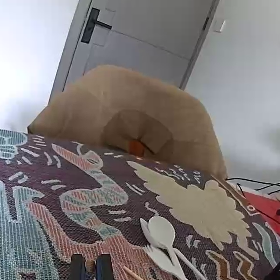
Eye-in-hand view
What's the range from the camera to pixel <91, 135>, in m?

0.728 meters

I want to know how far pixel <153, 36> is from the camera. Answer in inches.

68.5 inches

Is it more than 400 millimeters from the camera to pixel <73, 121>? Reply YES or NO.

YES

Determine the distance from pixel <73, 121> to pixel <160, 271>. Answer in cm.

48.3 centimeters

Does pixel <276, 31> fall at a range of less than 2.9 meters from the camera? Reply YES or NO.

YES

